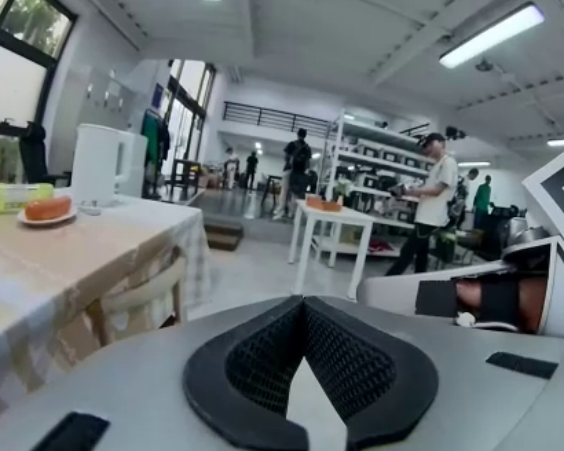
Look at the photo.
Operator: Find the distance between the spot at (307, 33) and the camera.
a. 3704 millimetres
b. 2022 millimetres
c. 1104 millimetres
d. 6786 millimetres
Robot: b. 2022 millimetres
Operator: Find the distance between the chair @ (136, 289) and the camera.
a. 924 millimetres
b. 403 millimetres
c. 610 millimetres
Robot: b. 403 millimetres
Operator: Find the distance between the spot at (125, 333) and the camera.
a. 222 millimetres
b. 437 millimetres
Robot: b. 437 millimetres
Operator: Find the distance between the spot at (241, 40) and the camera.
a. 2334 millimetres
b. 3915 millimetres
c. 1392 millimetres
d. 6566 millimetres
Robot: a. 2334 millimetres
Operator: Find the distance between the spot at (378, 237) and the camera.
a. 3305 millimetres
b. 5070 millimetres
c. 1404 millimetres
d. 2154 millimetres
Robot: a. 3305 millimetres
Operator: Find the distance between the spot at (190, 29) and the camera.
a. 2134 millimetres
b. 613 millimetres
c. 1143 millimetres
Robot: a. 2134 millimetres
